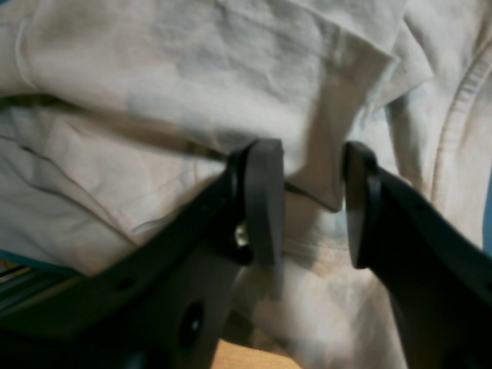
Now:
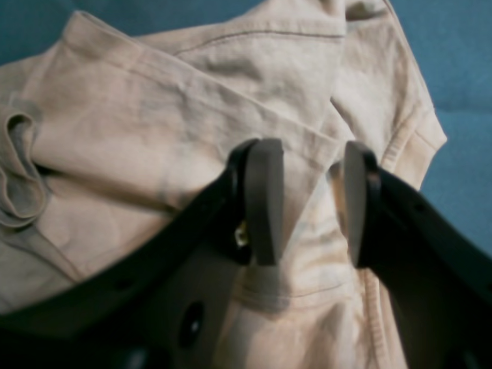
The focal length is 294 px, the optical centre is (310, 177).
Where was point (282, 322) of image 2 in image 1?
[332, 278]
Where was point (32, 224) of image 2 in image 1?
[57, 166]
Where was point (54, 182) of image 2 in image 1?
[77, 119]
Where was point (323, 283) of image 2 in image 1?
hidden
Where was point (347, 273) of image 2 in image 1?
hidden
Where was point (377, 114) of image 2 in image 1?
[456, 32]
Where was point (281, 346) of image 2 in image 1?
[330, 303]
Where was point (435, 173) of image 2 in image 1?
out of view
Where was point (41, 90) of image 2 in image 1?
[54, 10]
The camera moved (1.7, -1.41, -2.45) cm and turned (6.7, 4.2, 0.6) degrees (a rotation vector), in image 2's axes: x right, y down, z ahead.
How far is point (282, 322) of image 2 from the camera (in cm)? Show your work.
Match in image 1: (332, 278)
Lens distortion: small
With the camera's turn undone = (332, 278) rotated by (-6.7, -4.2, -0.6) degrees = (312, 318)
Shift in x = 312 - 282 = 30 px
Pixels from centre = 312 - 310 = 2 px
Depth = (focal length * move right - pixels from centre * move ahead) / shift = (294 * 1.7 - 2 * (-2.45)) / 30 = (499.8 - (-4.9)) / 30 = 504.7 / 30 = 16.8 cm
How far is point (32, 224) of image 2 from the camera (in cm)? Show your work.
Match in image 1: (57, 166)
Lens distortion: small
With the camera's turn undone = (57, 166) rotated by (-6.7, -4.2, -0.6) degrees = (16, 204)
Shift in y = 204 - 224 = -20 px
Pixels from centre = 204 - 177 = 27 px
Depth = (focal length * move down - pixels from centre * move ahead) / shift = (294 * (-1.41) - 27 * (-2.45)) / (-20) = (-414.54 - (-66.15)) / (-20) = -348.39 / (-20) = 17.4 cm
